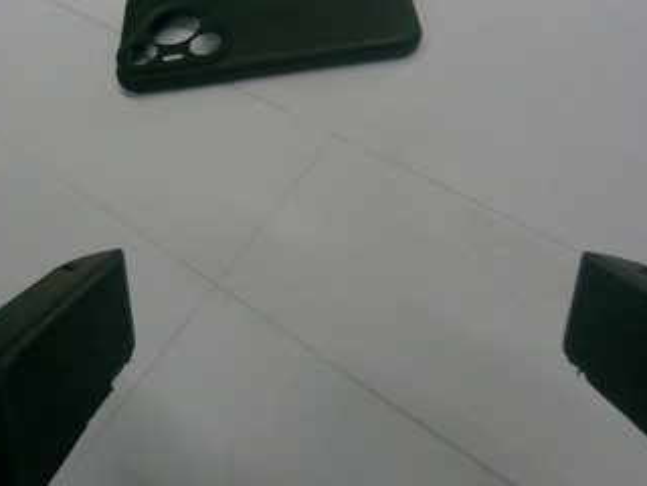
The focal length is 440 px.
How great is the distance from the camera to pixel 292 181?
20.6 cm

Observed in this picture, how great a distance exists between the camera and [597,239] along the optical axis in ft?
0.601

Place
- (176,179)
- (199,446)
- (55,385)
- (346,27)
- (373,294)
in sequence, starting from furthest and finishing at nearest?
1. (346,27)
2. (176,179)
3. (373,294)
4. (199,446)
5. (55,385)

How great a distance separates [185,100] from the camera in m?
0.233

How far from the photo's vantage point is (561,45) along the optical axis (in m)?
0.229

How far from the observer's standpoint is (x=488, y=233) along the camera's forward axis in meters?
0.188

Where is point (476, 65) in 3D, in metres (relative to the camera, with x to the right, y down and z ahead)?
(0.078, -0.091, 0.228)

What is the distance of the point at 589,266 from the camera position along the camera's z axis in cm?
8.7

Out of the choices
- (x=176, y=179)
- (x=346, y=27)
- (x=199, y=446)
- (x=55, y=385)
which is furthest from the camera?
(x=346, y=27)

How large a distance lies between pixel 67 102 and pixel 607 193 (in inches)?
10.82

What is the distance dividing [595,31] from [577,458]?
0.680 feet

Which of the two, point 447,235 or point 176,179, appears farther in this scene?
point 176,179

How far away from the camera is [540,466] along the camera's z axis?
0.150 meters

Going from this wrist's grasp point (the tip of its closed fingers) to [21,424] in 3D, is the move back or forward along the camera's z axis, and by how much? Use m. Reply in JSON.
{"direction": "back", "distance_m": 0.055}

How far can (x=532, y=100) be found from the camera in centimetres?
21.6

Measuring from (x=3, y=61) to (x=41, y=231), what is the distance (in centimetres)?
13.1

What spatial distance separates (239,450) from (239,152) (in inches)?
5.25

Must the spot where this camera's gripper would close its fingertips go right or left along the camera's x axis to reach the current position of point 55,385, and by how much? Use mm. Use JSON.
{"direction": "left", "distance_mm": 45}

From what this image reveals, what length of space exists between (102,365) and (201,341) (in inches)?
3.94

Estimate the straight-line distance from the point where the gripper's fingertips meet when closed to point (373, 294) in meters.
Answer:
0.071

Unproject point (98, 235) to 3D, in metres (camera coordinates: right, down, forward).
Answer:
(-0.106, -0.003, 0.201)

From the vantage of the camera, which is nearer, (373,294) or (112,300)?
(112,300)

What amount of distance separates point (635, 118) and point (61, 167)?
280 mm

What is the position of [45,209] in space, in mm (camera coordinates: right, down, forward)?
(-137, -16, 209)

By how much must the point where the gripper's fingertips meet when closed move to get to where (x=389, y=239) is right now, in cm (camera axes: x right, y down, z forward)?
(2.4, -0.8, 7.7)

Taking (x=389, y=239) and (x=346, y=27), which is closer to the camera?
(x=389, y=239)

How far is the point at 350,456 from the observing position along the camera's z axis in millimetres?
156
